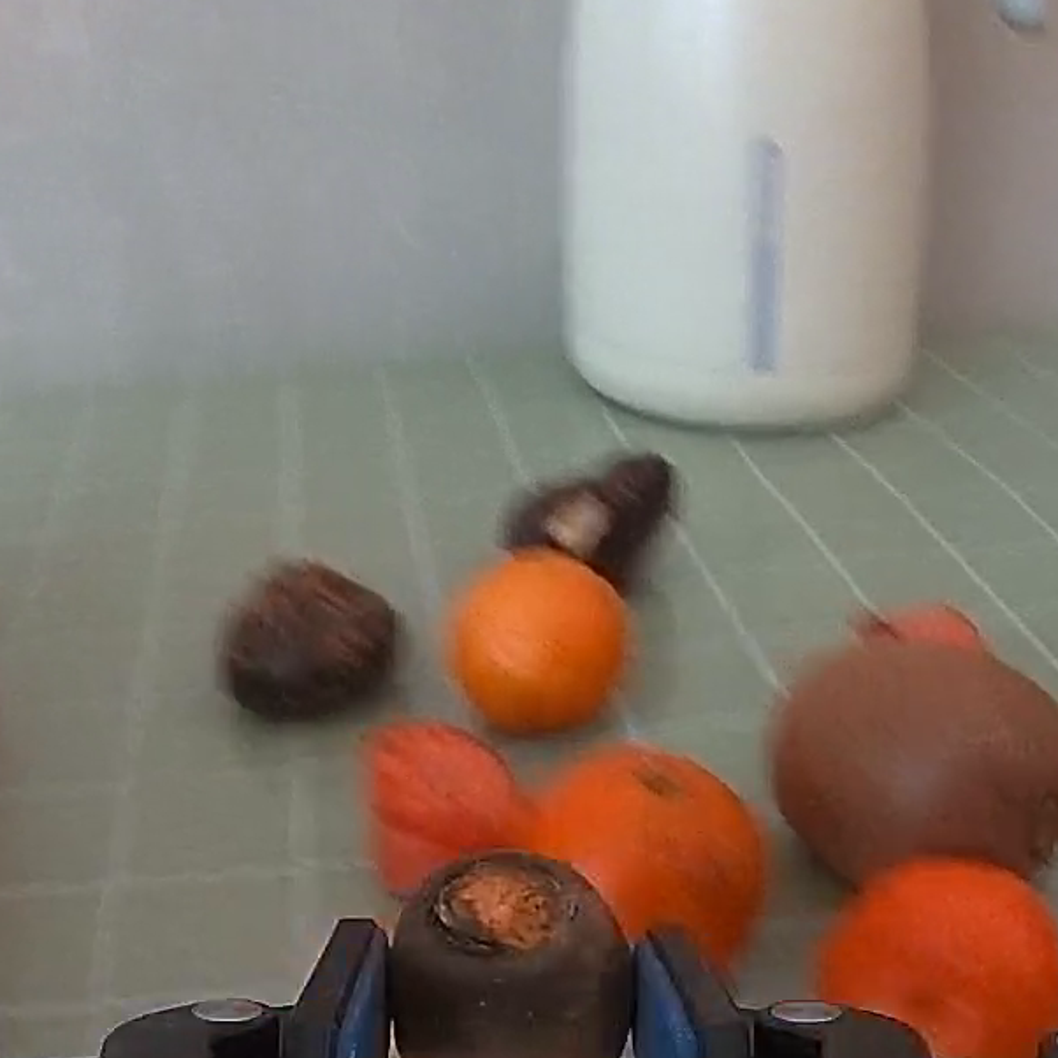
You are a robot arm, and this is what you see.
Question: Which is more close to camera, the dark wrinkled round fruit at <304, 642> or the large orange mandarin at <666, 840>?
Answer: large orange mandarin

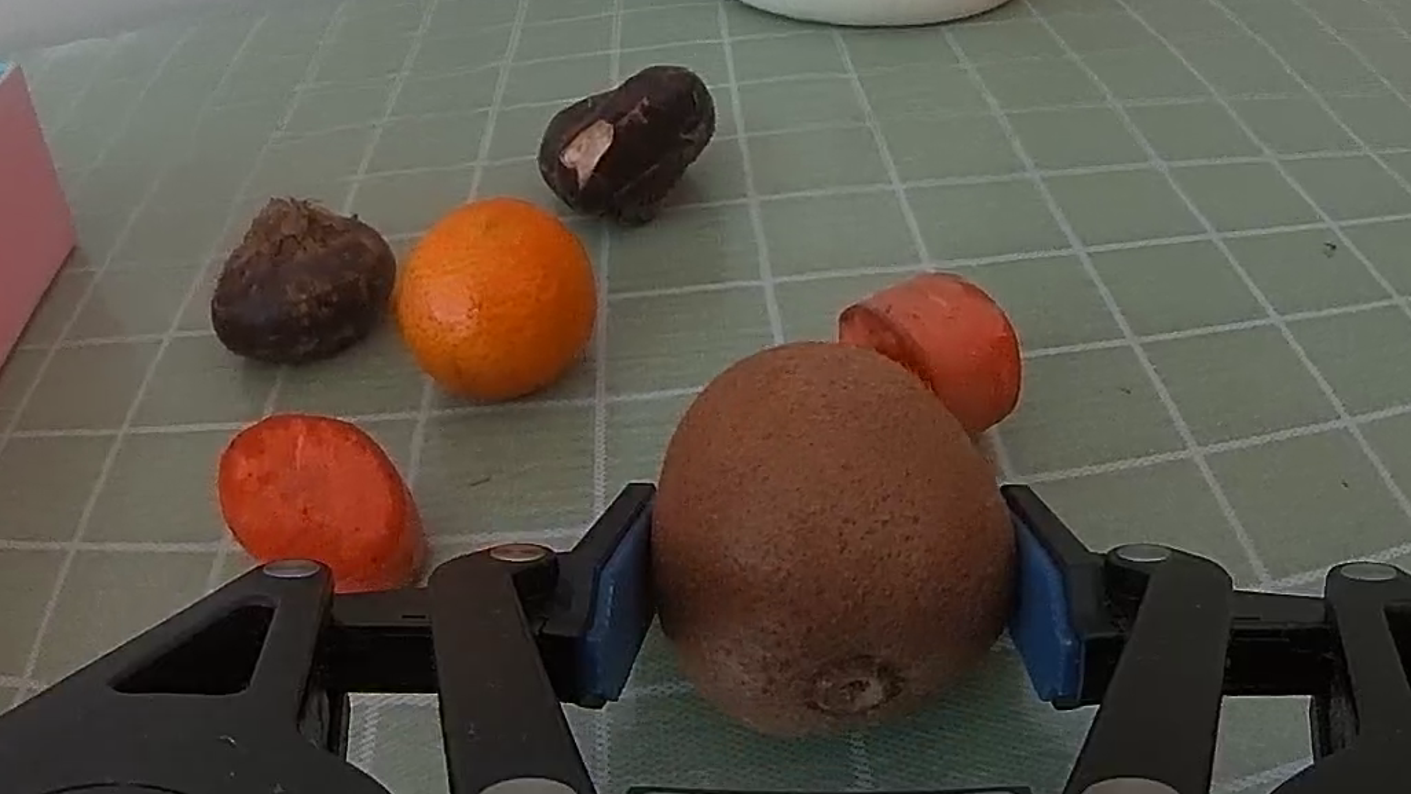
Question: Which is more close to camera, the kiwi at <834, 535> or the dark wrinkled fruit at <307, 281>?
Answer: kiwi

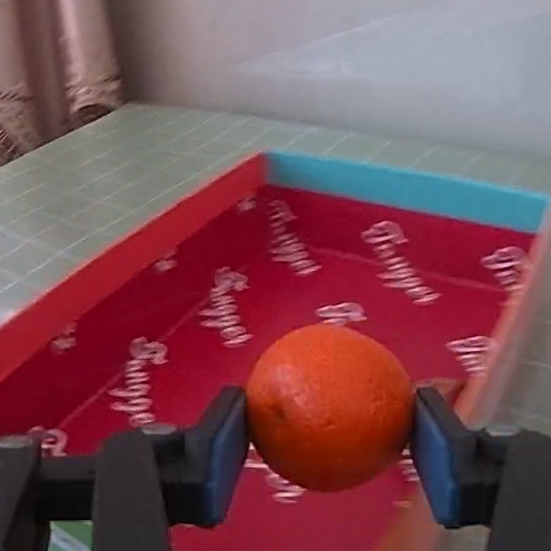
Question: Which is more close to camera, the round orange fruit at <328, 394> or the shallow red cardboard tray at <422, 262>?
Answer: round orange fruit

